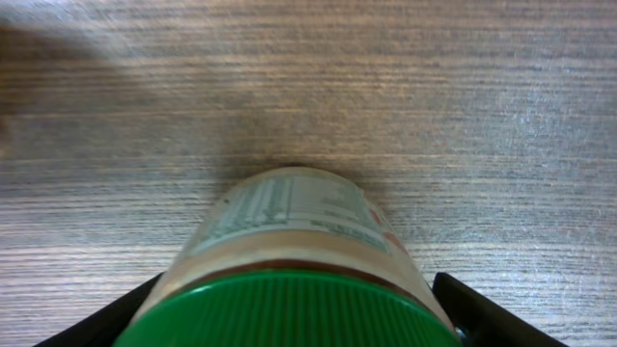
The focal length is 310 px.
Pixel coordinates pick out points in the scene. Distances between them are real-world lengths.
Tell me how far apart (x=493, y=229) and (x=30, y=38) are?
165mm

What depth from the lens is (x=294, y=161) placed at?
105 mm

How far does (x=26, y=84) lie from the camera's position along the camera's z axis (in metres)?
0.098

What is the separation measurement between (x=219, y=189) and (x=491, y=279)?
0.352 ft

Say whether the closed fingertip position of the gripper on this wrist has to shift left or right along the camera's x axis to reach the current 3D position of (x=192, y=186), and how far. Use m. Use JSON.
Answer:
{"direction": "left", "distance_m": 0.039}

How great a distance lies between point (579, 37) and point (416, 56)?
5.0 centimetres

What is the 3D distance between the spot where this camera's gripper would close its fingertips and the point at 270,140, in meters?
0.048

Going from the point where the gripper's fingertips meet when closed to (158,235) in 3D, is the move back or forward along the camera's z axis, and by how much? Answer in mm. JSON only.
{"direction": "forward", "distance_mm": 18}

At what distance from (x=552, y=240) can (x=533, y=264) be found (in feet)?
0.037

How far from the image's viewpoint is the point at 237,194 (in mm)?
97

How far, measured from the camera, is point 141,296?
7.4 cm

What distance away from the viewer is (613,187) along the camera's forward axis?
0.355 feet

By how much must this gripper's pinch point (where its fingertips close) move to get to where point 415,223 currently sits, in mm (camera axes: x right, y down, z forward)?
(40, -17, 17)

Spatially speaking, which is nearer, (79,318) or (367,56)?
(367,56)

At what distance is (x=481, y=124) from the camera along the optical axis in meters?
0.102

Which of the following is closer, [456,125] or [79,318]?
[456,125]

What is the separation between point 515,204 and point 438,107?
4.6 centimetres

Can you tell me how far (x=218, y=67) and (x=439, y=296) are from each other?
0.094 meters

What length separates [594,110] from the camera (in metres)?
0.101

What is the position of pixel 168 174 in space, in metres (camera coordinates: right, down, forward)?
(-0.047, 0.001, 0.106)

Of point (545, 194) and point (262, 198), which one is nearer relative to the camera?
point (262, 198)

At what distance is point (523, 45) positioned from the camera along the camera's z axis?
9.5cm

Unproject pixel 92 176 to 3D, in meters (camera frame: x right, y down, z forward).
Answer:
(-0.073, 0.001, 0.106)

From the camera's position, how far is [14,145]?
10.3 cm

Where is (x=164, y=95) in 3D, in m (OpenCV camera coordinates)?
(-0.045, -0.025, 0.099)
